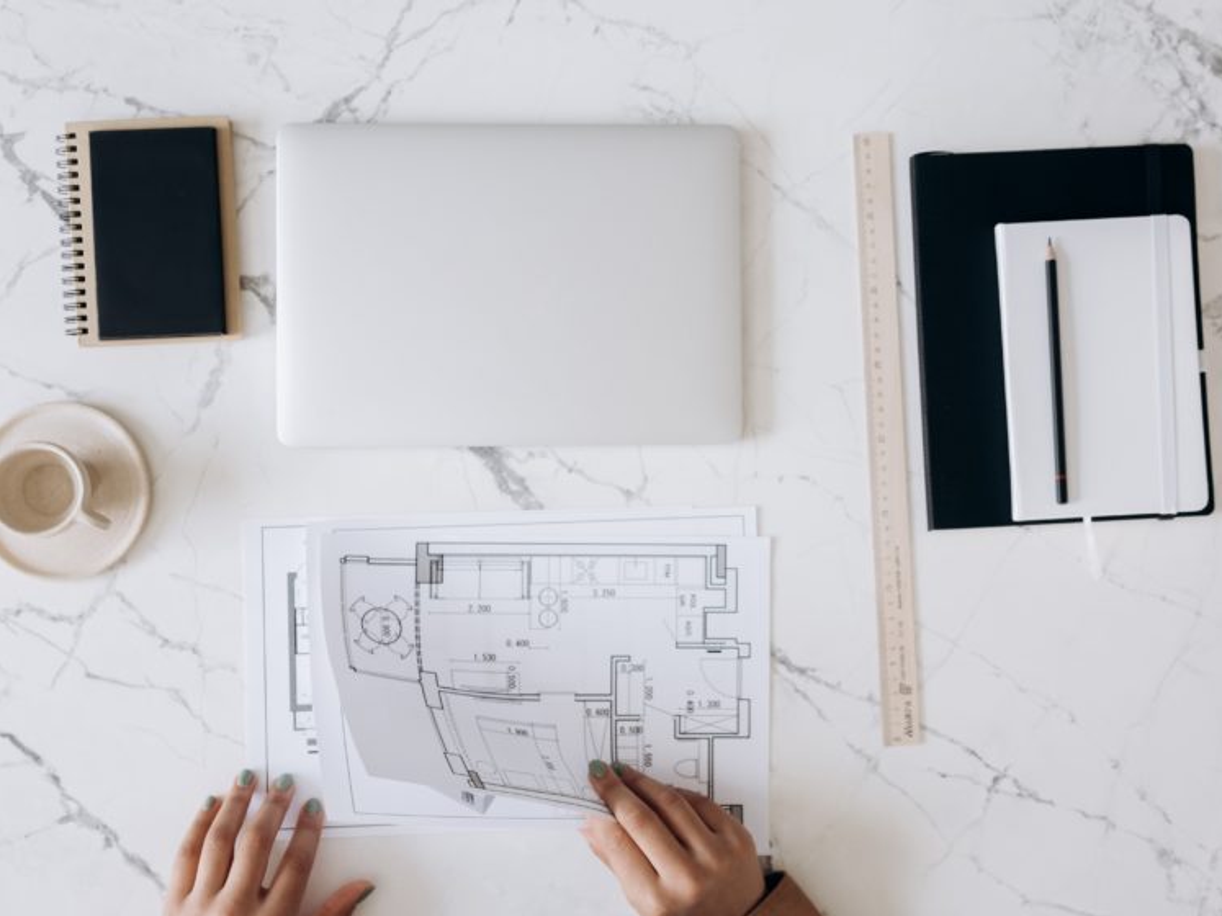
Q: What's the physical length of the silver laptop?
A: 29.9 cm
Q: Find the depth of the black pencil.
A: 75.6 cm
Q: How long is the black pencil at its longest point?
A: 17.1 cm
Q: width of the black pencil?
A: 0.7 cm
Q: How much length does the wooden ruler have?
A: 41.4 cm
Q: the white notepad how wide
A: 12.7 cm
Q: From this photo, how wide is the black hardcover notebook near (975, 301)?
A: 21.0 cm
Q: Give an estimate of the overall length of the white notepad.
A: 19.6 cm
